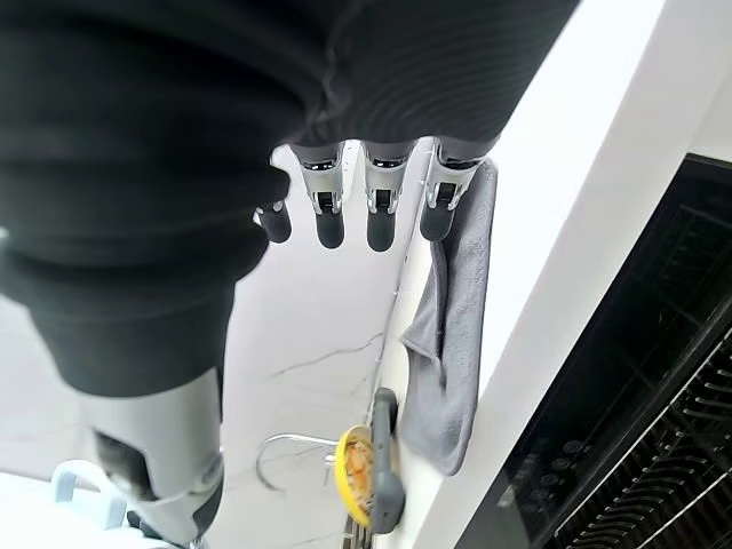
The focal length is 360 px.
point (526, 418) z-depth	9.4 in
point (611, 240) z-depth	6.8 in
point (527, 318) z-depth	7.9 in
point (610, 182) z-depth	6.3 in
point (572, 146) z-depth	6.8 in
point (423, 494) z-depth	12.6 in
